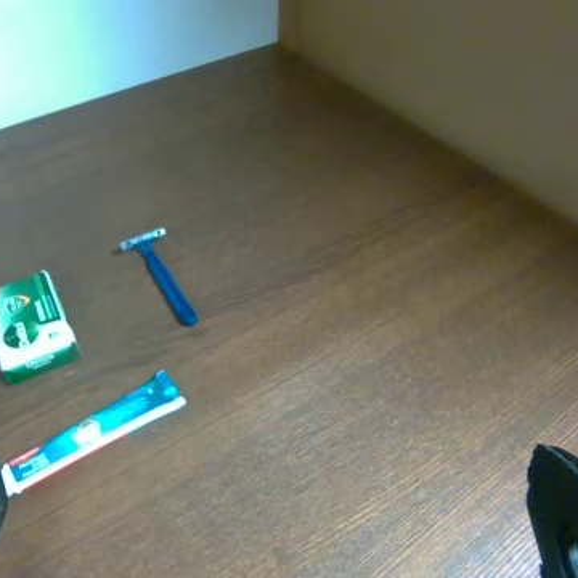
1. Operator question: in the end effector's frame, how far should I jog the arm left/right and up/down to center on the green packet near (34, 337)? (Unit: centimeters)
left 17.0 centimeters / down 13.1 centimeters
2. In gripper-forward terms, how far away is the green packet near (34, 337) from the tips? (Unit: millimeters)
276 millimeters
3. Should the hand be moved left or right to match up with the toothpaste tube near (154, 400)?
left
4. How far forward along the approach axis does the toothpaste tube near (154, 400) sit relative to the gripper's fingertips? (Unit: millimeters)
242 millimeters
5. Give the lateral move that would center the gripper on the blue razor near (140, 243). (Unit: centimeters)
left 11.0 centimeters
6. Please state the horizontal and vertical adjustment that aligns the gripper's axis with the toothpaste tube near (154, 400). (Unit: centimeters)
left 7.3 centimeters / down 16.4 centimeters
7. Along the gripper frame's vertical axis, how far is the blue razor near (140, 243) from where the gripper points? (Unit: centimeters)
down 9.8 centimeters
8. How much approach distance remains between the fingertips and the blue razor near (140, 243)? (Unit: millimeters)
401 millimeters
